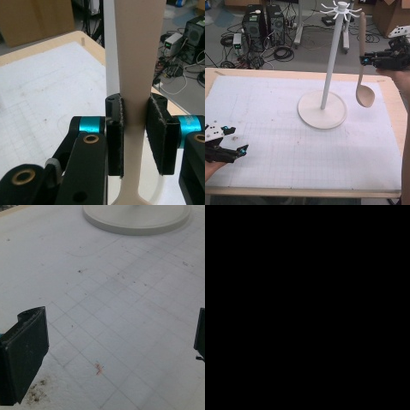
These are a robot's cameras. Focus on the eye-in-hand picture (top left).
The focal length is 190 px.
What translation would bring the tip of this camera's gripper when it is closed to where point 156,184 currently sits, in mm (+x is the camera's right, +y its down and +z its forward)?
(88, 151, 238)

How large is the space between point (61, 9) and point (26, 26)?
38.0 centimetres

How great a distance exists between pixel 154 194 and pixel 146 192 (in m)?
0.014

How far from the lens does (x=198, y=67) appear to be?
1625mm

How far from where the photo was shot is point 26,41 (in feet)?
6.329

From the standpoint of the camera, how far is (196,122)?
0.078 meters

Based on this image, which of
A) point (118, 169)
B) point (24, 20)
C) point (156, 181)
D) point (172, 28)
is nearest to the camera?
point (118, 169)

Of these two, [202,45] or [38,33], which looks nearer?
[202,45]

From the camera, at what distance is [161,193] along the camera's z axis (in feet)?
1.111

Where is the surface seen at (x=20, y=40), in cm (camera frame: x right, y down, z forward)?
(-80.7, -61.7, 190.1)

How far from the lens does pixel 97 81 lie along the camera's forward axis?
0.571 metres

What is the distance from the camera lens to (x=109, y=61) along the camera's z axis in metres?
0.176

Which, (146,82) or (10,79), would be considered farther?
(10,79)

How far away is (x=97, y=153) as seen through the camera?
6.1 cm

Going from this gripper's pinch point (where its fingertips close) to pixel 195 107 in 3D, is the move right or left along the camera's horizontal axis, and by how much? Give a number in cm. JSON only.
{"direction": "right", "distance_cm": 66.8}

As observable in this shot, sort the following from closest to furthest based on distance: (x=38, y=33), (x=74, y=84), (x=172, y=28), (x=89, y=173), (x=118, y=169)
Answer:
1. (x=89, y=173)
2. (x=118, y=169)
3. (x=74, y=84)
4. (x=38, y=33)
5. (x=172, y=28)

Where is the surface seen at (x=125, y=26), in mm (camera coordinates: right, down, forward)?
(9, -30, 72)

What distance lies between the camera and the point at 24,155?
421 mm

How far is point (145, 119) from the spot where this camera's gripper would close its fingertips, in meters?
0.011

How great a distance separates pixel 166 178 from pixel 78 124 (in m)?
0.347

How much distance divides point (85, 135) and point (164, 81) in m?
1.561

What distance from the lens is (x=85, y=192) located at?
4.6cm

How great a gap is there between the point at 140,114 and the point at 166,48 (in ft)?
5.774

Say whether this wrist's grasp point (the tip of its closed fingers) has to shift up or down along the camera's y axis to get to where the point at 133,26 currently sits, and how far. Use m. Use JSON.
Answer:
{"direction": "up", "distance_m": 0.036}

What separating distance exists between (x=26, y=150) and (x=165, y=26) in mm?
2188

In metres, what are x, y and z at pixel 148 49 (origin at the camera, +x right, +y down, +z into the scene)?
(0.019, -0.022, 0.077)

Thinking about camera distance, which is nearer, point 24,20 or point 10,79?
point 10,79
